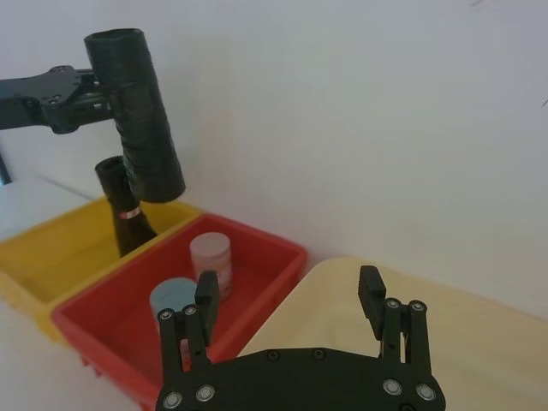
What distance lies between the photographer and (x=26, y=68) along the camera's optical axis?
627 millimetres

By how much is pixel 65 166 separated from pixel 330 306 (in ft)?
1.987

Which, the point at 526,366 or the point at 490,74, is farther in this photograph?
the point at 526,366

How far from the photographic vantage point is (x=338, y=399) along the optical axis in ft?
0.320

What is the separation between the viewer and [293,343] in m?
0.382

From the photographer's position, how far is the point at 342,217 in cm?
40.3

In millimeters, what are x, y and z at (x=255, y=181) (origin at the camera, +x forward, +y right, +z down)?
(452, -27, -33)

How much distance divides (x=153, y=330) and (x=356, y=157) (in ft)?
1.022

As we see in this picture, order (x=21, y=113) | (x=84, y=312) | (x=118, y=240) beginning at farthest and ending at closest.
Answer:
1. (x=118, y=240)
2. (x=84, y=312)
3. (x=21, y=113)

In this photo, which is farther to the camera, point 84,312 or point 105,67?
point 84,312

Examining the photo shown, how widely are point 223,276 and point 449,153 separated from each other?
29.0cm

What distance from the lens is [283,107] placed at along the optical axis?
382 millimetres

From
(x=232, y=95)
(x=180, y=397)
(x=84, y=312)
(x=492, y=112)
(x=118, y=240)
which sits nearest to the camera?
(x=180, y=397)

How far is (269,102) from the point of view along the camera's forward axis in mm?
389

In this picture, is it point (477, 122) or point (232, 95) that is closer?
point (477, 122)

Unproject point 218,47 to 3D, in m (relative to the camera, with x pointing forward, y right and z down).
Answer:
(0.392, -0.066, -0.185)

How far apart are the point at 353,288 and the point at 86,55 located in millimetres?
532

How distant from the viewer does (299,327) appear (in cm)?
38.8

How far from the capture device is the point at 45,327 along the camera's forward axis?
0.370 meters

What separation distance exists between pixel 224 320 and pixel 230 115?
0.259 metres

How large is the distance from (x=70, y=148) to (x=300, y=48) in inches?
20.93

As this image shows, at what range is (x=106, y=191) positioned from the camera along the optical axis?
1.449ft

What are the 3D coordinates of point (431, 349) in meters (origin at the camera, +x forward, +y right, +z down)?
(0.383, 0.179, 0.166)
